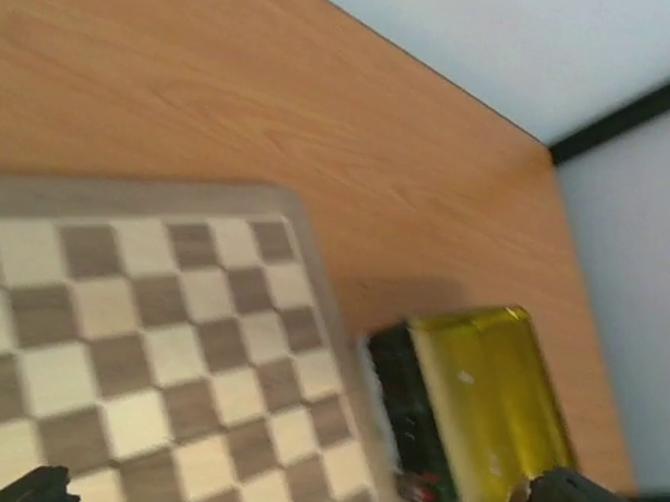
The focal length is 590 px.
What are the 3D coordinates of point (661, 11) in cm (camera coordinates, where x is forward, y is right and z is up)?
(68.4, 35.8, 26.2)

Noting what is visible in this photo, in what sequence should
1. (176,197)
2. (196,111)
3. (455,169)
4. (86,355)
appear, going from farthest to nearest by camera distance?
1. (455,169)
2. (196,111)
3. (176,197)
4. (86,355)

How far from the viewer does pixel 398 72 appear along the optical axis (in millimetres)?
635

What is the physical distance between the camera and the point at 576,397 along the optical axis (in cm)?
63.7

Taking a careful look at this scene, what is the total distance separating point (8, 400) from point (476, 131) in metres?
0.60

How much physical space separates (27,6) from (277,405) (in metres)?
0.28

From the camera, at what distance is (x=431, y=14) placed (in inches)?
25.64

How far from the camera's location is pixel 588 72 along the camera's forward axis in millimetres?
762

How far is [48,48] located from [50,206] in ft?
0.39

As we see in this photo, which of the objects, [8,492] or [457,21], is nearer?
[8,492]

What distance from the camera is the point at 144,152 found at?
363 mm

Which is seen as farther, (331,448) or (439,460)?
(439,460)

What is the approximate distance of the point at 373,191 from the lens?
51.9cm

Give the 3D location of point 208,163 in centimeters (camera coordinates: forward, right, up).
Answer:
(39.7, -8.6, 5.9)

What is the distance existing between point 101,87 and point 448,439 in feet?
1.01

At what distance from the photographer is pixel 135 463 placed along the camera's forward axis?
0.847 ft

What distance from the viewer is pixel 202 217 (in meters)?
0.34

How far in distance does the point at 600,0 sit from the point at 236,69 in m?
0.43

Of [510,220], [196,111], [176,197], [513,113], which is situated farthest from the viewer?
[513,113]

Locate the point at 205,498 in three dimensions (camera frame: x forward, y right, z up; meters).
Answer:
(0.275, -0.063, -0.121)

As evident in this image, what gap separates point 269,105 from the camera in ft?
1.53

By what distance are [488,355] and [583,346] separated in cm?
30.9

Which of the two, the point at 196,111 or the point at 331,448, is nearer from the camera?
the point at 331,448
